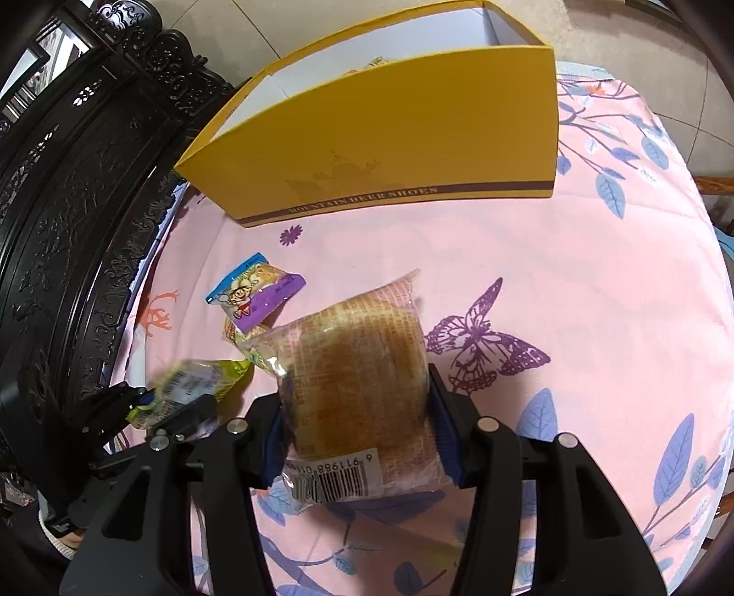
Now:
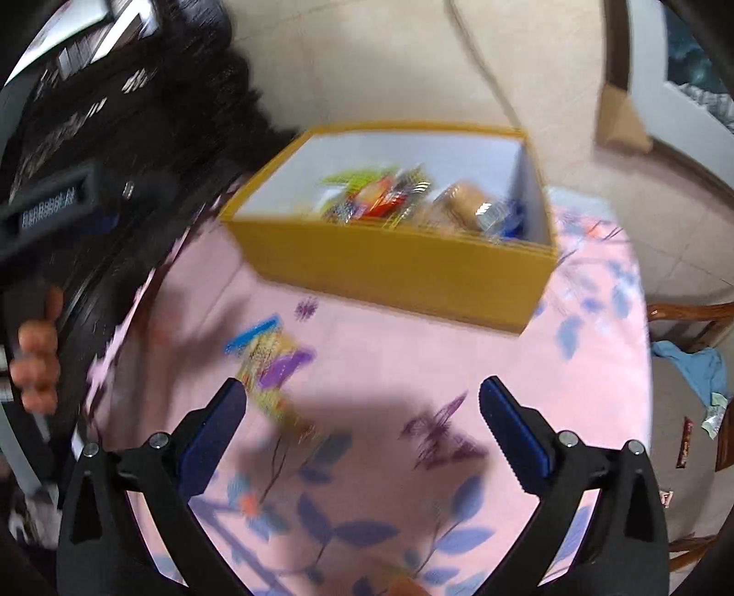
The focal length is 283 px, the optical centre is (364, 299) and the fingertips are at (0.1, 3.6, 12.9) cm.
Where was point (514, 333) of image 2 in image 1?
[543, 191]
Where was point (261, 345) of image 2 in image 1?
[241, 285]
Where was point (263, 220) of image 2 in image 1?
[221, 135]
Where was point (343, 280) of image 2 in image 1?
[323, 180]
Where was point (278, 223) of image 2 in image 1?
[236, 128]
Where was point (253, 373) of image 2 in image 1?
[233, 316]
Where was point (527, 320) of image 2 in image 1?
[554, 174]
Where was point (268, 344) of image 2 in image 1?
[248, 282]
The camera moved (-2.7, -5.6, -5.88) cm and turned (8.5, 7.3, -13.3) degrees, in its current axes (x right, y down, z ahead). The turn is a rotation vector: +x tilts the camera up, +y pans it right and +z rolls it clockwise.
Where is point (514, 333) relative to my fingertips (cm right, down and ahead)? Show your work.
Same point in image 1: (543, 191)
Lens distortion: too large to triangulate
Depth ≈ 24.9 cm
Right of the camera ≈ 14.7 cm
Down from the camera ≈ 3.4 cm
Offset = (right, down, depth) − fingertips = (14.7, 3.4, 24.9) − (0.1, 3.6, 12.9) = (14.6, -0.2, 12.0) cm
Between the fingers? no
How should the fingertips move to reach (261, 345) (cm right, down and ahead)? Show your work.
Same point in image 1: (241, 285)
Lens distortion: small
With the camera's turn undone = (241, 285) rotated by (-8.5, -7.3, 13.3) degrees = (198, 293)
Shift in x = 198 − 261 = -63 px
Pixels from centre = 198 − 364 = -166 px
Depth = (focal length × move right − pixels from centre × move ahead) / shift = (283 × (-2.7) − (-166) × (-5.88)) / (-63) = (-764.1 − 976.08) / (-63) = -1740.18 / (-63) = 27.6 cm
Right of the camera ≈ -10.7 cm
Down from the camera ≈ 4.8 cm
Offset = (right, down, depth) − fingertips = (-10.7, 4.8, 27.6) − (0.1, 3.6, 12.9) = (-10.8, 1.2, 14.7) cm
Between the fingers? no
